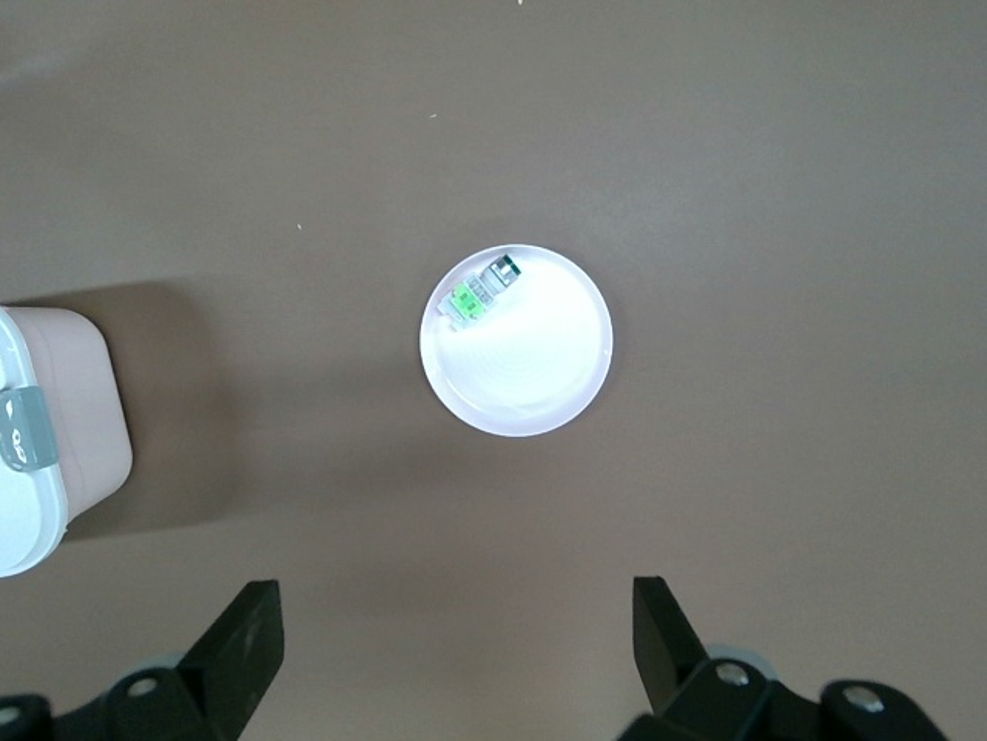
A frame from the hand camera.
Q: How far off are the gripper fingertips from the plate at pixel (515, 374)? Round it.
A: Roughly 17 inches.
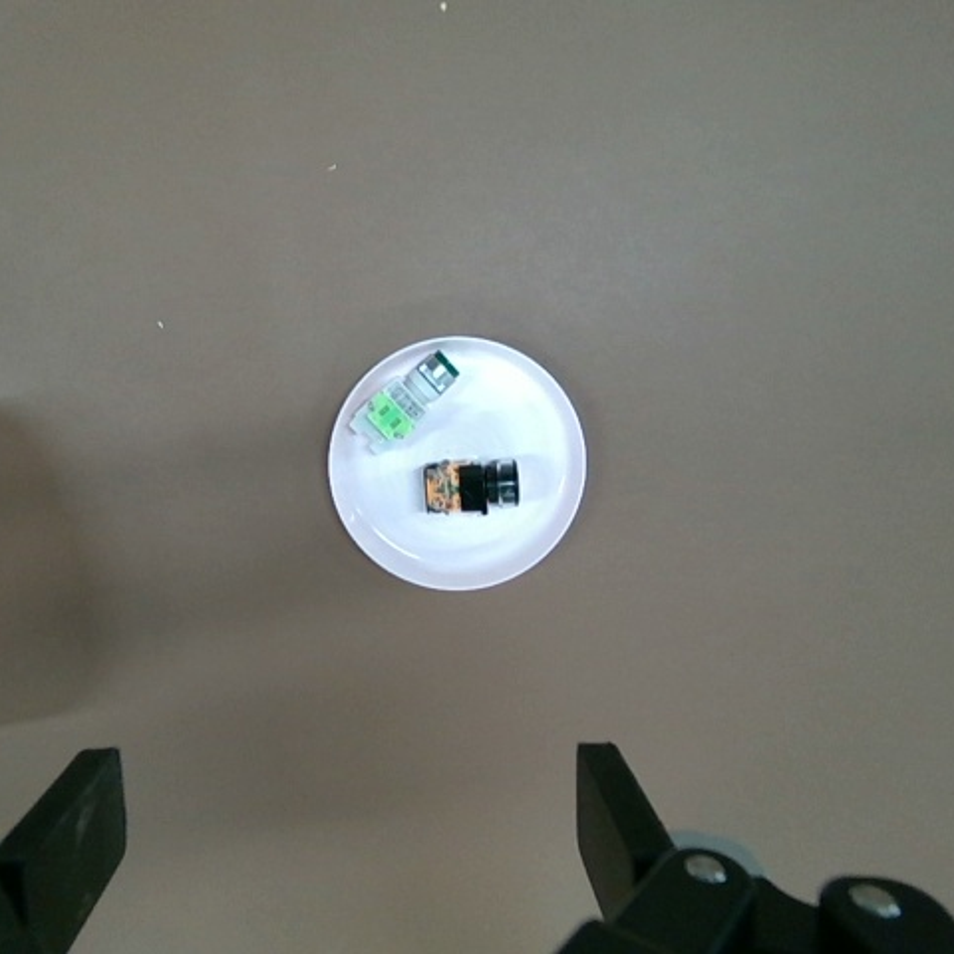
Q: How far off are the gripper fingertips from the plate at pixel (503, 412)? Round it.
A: Roughly 16 inches.
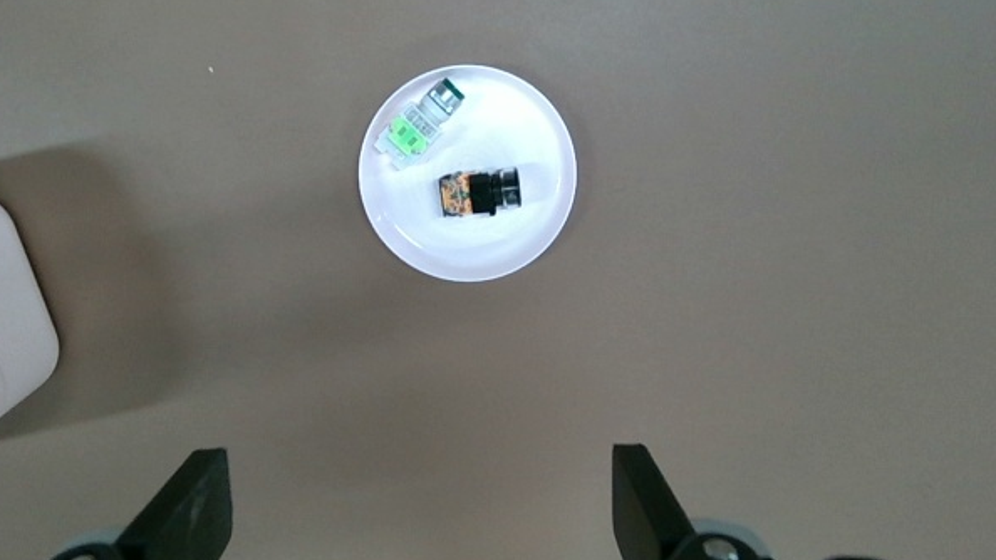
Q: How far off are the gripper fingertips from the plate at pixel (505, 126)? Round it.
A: Roughly 16 inches.
